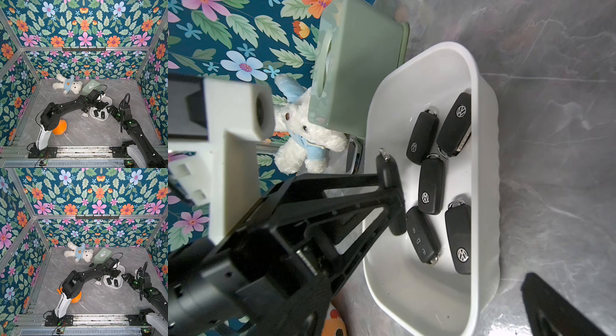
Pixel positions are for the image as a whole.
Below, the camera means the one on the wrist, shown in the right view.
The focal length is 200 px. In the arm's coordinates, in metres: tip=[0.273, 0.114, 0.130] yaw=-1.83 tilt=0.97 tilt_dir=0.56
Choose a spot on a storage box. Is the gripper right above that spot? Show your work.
Storage box: at (418, 293)
Spot straight below the gripper: (480, 261)
Error right in the picture ≈ -0.103 m
Error up in the picture ≈ -0.060 m
Picture right, in the arm's axes = (cos(yaw), sin(yaw)) = (cos(-1.83), sin(-1.83)) = (-0.256, -0.967)
Picture up, in the arm's axes = (-sin(yaw), cos(yaw)) = (0.967, -0.256)
Move = error right × picture right + error up × picture up = -0.103 × (-0.256, -0.967) + (-0.060) × (0.967, -0.256) = (-0.032, 0.115) m
Goal = tip + move = (0.273, 0.114) + (-0.032, 0.115) = (0.241, 0.229) m
Length of the move = √((-0.032)² + 0.115²) = 0.119 m
Lined up (within 0.02 m)? 0.119 ≥ 0.02, so no
